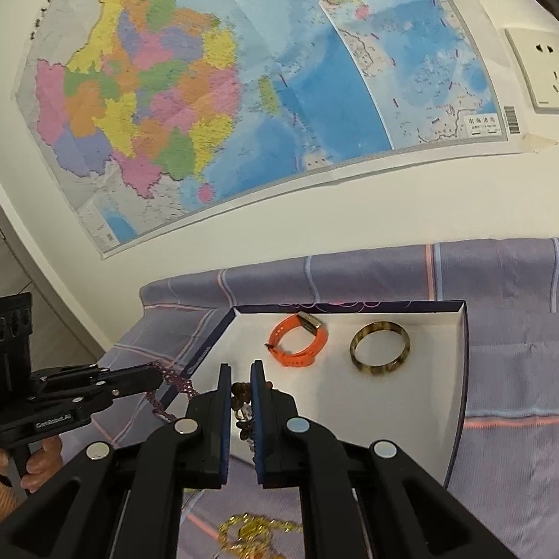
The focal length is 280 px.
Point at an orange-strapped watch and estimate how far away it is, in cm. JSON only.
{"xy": [302, 358], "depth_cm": 27.9}
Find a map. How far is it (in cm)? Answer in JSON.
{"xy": [163, 102], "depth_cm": 32.3}
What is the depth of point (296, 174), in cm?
31.4
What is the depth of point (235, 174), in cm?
36.0
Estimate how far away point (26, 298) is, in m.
0.194
